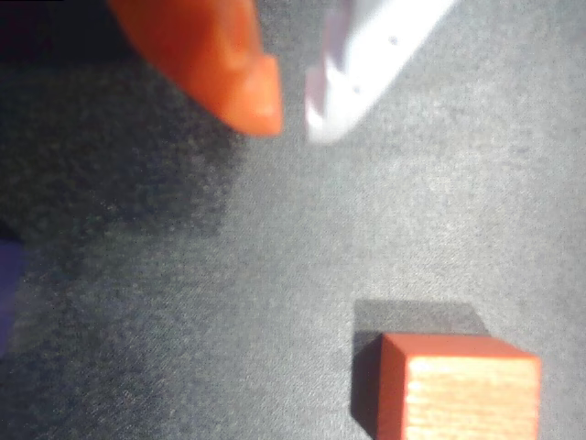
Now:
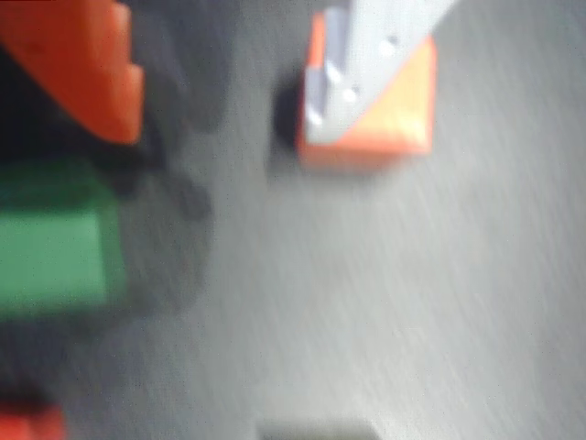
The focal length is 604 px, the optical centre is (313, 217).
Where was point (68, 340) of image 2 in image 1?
out of view
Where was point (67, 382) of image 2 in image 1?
out of view
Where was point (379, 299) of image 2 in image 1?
out of view
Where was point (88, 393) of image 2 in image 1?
out of view
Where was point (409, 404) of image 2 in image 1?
out of view
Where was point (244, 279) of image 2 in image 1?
out of view
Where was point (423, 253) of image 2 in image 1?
out of view
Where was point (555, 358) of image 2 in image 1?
out of view
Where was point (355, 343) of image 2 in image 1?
out of view
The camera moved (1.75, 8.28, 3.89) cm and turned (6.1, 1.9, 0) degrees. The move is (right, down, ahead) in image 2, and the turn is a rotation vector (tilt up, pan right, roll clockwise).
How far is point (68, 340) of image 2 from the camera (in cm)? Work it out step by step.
In image 1: out of view, so can't triangulate
Estimated depth ~ 11.4 cm
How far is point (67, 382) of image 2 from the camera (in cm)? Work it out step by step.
In image 1: out of view, so can't triangulate
Estimated depth ~ 11.4 cm
